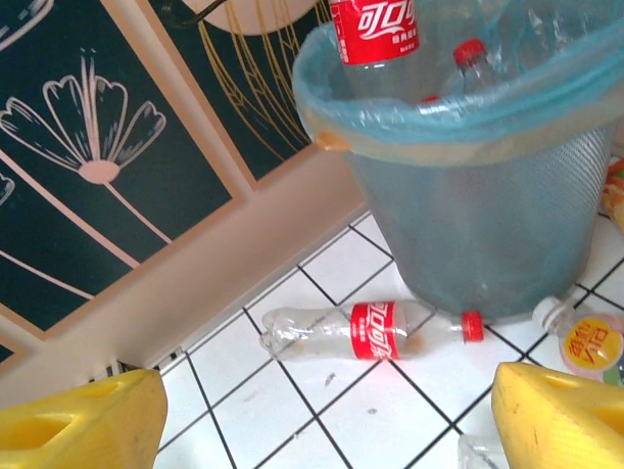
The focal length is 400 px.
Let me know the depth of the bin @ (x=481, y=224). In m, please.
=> 0.314 m
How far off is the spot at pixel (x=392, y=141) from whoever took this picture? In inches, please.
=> 10.1 in
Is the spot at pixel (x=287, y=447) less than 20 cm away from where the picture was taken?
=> no
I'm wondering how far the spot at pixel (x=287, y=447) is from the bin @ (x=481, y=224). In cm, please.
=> 30.0 cm
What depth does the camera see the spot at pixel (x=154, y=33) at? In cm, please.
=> 45.3 cm
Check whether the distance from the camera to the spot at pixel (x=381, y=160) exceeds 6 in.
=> yes
